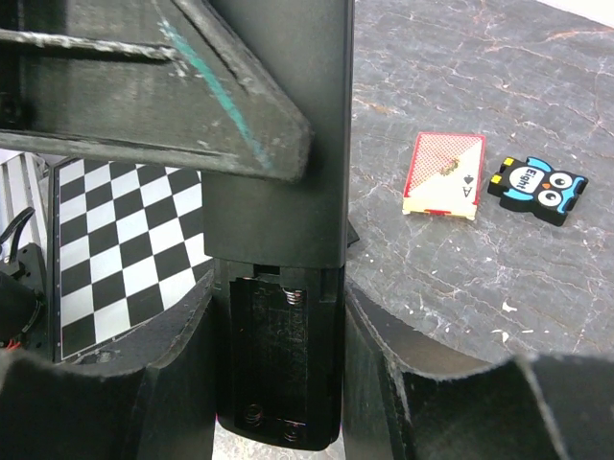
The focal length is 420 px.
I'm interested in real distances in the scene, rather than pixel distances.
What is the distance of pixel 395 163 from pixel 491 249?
0.14 meters

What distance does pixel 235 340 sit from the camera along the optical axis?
3.42 inches

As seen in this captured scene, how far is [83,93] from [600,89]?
52.5cm

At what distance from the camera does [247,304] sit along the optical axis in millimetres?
109

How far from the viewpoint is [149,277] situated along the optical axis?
40.5 centimetres

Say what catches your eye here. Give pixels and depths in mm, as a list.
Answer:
- owl gadget (539,188): 379 mm
- playing card (445,174): 405 mm
- remote control (285,212): 101 mm

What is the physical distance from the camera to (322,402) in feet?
0.27

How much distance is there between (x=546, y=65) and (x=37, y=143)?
21.72 inches

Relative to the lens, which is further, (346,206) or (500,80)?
(500,80)

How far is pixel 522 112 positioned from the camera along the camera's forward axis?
458 mm

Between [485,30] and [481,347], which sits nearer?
[481,347]

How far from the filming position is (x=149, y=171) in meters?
0.50

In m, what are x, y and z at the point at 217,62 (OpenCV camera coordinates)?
(-0.019, -0.035, 0.085)

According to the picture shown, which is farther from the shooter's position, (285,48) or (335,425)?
(285,48)

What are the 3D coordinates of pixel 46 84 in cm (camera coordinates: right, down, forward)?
(-6.1, -3.4, 9.3)

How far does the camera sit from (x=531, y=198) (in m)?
0.38

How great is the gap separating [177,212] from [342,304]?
373 millimetres

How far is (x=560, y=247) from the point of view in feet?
1.19
